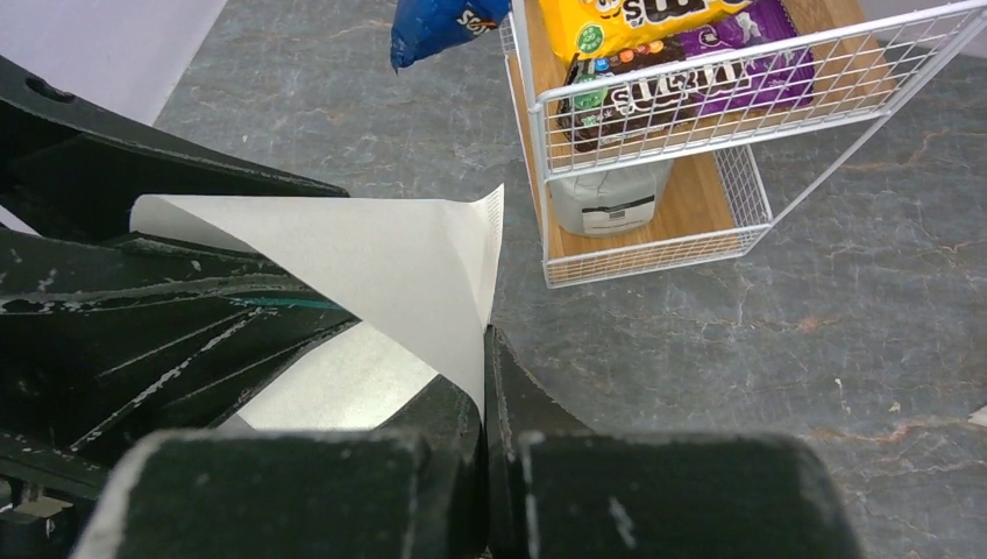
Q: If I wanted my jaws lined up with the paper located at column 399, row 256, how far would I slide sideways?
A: Left by 2.1 centimetres
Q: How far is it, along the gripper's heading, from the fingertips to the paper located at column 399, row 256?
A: About 0.6 centimetres
